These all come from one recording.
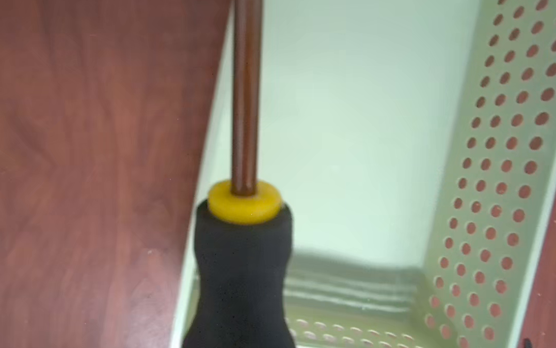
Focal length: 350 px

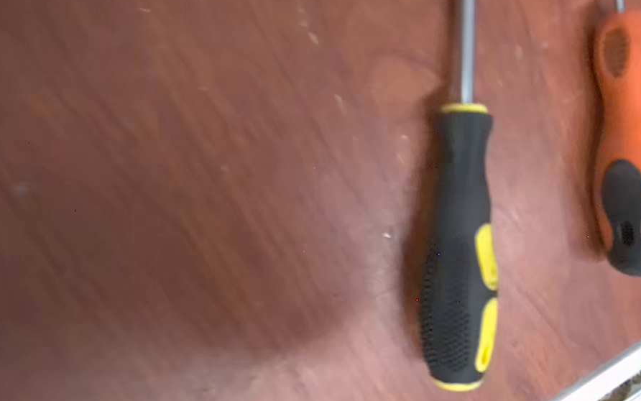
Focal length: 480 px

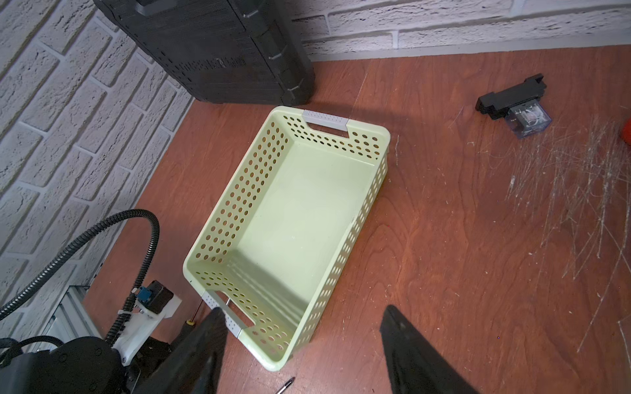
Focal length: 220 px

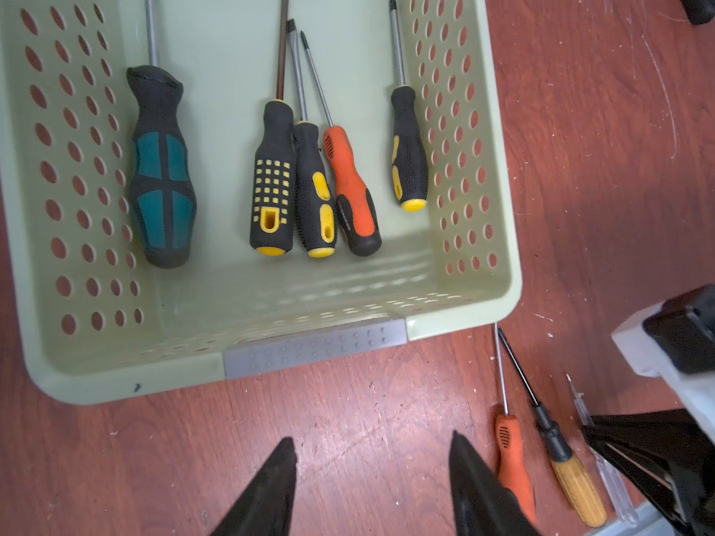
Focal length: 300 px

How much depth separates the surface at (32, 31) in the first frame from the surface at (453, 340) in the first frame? By about 4.5 cm.
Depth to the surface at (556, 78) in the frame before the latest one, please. I'd say 29.6 cm.
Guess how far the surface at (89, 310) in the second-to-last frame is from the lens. I'd estimate 54.2 cm.
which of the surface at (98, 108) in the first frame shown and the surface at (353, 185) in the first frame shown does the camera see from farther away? My answer is the surface at (353, 185) in the first frame shown.
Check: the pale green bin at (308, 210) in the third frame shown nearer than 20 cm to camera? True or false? false
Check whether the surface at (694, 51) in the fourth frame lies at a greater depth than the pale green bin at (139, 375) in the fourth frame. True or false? true
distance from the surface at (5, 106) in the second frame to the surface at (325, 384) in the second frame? About 11.8 cm.
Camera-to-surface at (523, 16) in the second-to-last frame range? Depth: 33.2 cm.
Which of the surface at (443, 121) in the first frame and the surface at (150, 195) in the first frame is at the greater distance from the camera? The surface at (443, 121) in the first frame is more distant.
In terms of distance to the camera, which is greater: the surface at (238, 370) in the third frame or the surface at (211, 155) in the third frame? the surface at (211, 155) in the third frame
